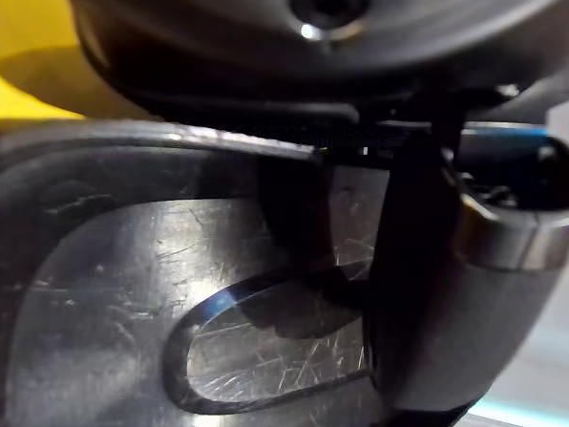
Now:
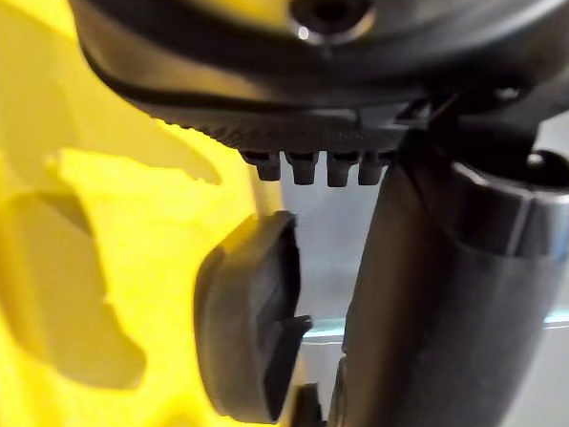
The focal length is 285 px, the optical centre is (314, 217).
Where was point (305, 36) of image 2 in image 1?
moved
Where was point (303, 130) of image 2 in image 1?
moved
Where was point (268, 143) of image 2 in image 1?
moved
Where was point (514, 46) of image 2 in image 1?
on the gripper
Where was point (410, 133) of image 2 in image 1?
on the gripper
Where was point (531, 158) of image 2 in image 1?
on the gripper
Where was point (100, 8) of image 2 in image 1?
on the gripper
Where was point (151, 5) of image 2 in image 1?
on the gripper
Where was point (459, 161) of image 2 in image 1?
on the gripper
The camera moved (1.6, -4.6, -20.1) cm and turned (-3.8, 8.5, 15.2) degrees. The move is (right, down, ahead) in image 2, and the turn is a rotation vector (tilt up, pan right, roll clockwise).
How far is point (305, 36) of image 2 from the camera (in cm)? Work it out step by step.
Same point in image 1: it moved, so can't triangulate
Estimated depth ≈ 4.1 cm
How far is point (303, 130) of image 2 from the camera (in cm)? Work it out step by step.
Same point in image 1: it moved, so can't triangulate
Estimated depth ≈ 7.0 cm
